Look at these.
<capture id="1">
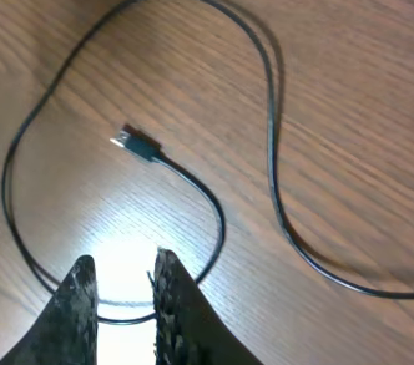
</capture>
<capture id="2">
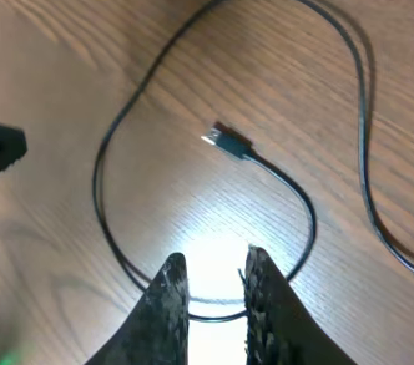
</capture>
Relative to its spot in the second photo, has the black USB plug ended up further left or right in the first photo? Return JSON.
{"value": "left"}
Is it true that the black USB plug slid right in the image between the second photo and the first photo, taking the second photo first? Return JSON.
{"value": "no"}
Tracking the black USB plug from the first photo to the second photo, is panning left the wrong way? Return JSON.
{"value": "yes"}
